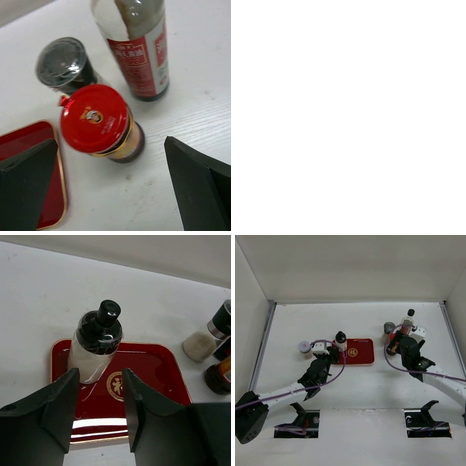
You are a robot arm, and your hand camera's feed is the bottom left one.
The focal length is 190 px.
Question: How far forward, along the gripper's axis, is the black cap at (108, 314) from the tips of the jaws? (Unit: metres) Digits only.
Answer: 0.082

